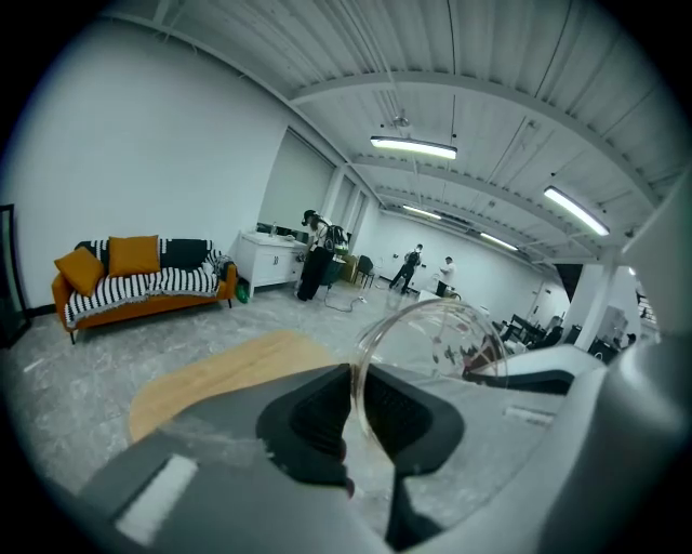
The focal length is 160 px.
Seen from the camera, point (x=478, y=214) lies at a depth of 3.30 m.
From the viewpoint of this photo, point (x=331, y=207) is 3.38 m away.
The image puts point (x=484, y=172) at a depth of 1.79 m.
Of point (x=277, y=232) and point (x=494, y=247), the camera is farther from point (x=494, y=247).
